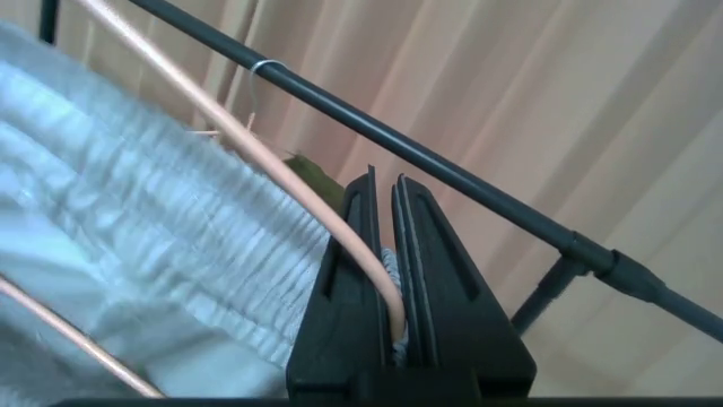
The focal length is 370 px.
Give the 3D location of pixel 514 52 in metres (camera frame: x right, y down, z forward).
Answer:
(0.190, -0.186, 0.454)

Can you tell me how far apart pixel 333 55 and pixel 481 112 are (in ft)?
0.720

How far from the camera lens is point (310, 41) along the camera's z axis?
0.521 meters

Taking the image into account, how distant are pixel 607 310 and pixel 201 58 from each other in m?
0.752

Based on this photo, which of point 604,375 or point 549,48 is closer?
point 549,48

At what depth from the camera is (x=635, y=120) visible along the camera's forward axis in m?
0.450

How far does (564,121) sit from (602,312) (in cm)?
31.7

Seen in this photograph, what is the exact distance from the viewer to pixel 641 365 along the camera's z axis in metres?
0.592

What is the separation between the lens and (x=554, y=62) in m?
0.447

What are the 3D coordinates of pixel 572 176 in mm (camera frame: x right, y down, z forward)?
(284, -36, 495)

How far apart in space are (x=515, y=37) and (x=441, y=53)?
90 mm

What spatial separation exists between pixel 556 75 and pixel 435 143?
0.558 feet

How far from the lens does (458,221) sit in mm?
579

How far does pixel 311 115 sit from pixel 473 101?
0.242 meters

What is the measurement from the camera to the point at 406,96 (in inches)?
20.25

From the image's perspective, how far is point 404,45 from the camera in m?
0.486

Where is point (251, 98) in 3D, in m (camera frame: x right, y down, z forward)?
(-0.175, -0.167, 0.588)

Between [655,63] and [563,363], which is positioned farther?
[563,363]

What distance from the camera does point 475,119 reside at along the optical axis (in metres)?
0.499

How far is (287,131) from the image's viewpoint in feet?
1.945
